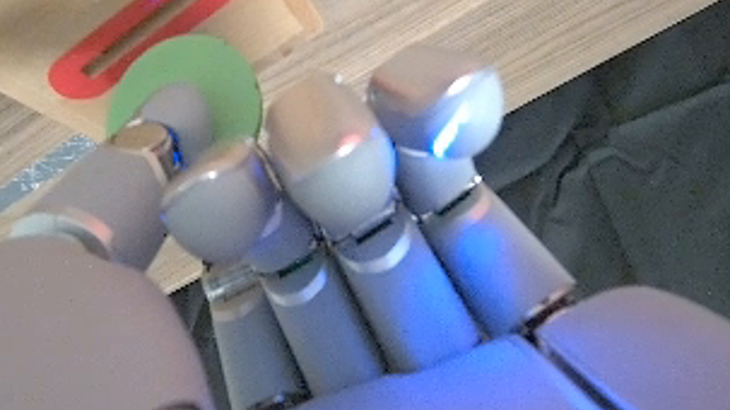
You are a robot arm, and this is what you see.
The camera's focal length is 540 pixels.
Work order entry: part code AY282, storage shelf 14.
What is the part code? The part code is AY282.
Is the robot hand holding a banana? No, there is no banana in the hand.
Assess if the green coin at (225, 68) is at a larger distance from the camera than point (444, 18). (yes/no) no
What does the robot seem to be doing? Putting a disc into a slot
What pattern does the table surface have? Wood grain streaks
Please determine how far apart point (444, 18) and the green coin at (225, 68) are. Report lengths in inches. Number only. 10.1
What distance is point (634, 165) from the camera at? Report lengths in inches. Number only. 19.4
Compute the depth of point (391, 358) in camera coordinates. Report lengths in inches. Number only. 3.9
